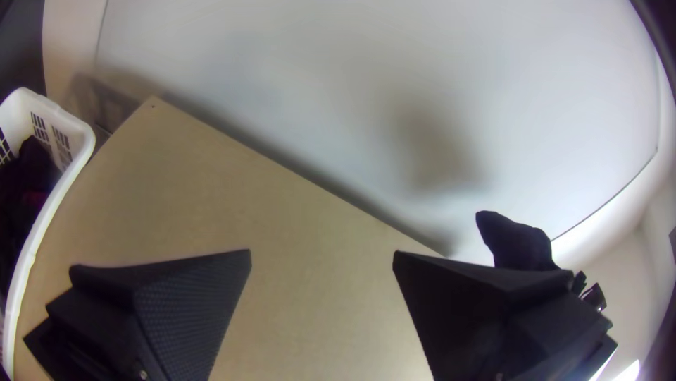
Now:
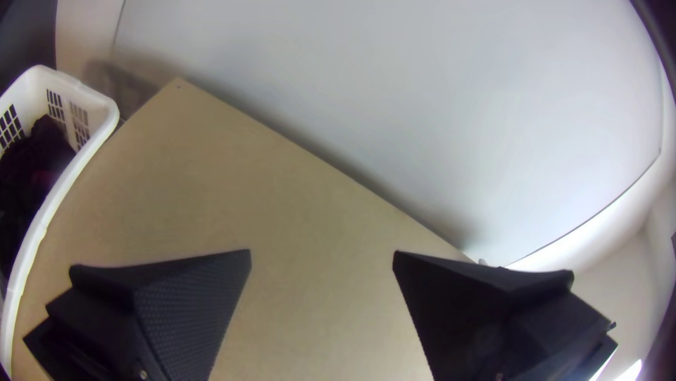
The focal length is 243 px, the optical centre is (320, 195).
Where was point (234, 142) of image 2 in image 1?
[207, 162]
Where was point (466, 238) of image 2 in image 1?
[453, 246]
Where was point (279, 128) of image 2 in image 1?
[257, 142]
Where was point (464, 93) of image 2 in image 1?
[446, 102]
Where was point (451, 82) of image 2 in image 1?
[431, 92]
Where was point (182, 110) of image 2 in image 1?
[156, 131]
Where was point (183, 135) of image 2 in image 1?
[156, 158]
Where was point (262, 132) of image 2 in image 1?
[236, 150]
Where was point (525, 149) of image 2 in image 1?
[513, 157]
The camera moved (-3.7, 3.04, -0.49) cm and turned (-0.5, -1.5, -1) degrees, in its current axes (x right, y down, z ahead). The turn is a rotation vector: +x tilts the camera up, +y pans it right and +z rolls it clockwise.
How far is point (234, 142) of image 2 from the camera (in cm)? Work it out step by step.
In image 1: (207, 162)
Lens distortion: too large to triangulate
Depth by eye ≈ 40.9 cm
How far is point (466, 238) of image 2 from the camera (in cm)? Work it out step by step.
In image 1: (453, 246)
Lens distortion: too large to triangulate
Depth by eye ≈ 84.3 cm
